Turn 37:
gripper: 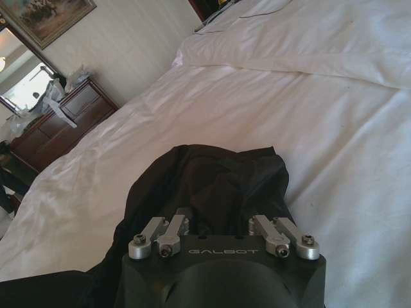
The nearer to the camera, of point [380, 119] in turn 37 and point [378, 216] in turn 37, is point [378, 216] in turn 37.
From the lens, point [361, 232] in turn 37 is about 20.9 cm away.
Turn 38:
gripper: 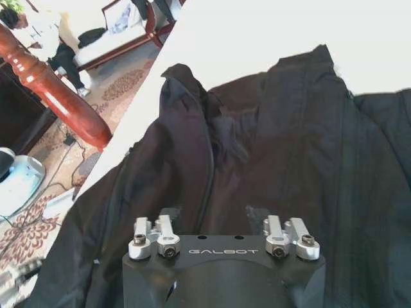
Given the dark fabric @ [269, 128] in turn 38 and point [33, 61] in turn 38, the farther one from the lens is point [33, 61] in turn 38.
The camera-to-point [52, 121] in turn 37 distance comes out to 269.2 cm.
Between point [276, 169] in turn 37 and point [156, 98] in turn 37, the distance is 91.1 cm.
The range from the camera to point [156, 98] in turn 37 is 109.4 cm.
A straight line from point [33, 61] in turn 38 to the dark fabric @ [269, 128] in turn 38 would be 66.8 cm long.
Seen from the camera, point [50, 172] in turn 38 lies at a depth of 223.6 cm.
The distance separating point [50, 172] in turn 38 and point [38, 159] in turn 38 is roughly 47.1 cm.
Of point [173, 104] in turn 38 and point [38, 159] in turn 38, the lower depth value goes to point [173, 104] in turn 38.
